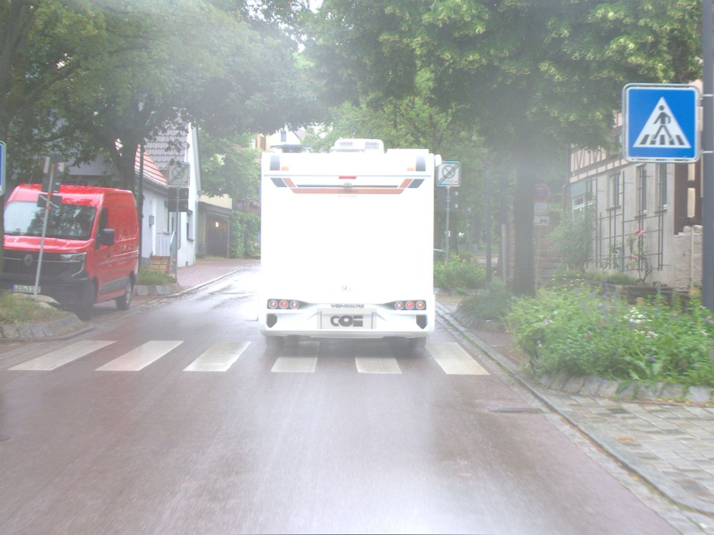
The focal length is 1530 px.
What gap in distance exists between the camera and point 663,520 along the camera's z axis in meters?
8.70

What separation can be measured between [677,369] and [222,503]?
672 centimetres

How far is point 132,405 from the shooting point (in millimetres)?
13859

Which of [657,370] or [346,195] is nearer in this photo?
[657,370]

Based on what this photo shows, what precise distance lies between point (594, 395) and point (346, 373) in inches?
182

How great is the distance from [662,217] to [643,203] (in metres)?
1.74

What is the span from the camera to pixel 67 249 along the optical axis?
27003 millimetres

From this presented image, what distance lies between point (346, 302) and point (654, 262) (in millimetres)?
18696

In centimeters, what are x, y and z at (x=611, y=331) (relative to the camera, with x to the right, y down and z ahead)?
(247, 62, 1486)

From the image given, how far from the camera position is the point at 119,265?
28689 mm

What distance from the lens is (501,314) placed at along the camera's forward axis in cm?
2542

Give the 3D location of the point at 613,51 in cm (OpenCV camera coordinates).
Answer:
(407, -340, 2423)

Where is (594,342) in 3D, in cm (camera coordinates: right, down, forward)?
(242, 76, 1558)

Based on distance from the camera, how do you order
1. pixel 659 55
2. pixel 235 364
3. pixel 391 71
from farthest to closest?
pixel 391 71 > pixel 659 55 > pixel 235 364

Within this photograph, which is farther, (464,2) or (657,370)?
(464,2)

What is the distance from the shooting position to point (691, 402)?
14.1 meters

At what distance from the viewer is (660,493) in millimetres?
9534

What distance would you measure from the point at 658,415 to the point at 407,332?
5694 mm

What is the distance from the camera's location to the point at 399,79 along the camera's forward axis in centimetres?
2782

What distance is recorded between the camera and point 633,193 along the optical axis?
3871 centimetres

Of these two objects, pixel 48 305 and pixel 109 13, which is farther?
pixel 48 305

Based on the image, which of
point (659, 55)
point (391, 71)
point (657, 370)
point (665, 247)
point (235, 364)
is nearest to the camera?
point (657, 370)

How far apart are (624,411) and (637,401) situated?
0.24m
